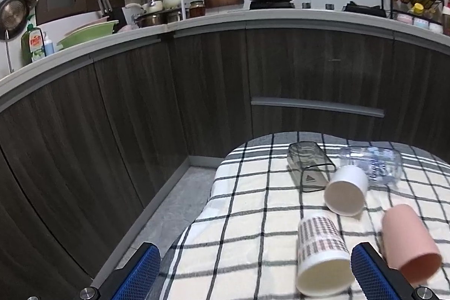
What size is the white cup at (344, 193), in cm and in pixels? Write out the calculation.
Actual size ≈ 8.3 cm
Edge pixels: (340, 215), (351, 165)
Size in the image = √((351 − 340)² + (215 − 165)²) = 51 px
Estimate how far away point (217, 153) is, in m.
1.230
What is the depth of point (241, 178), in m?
0.452
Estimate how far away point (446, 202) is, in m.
0.354
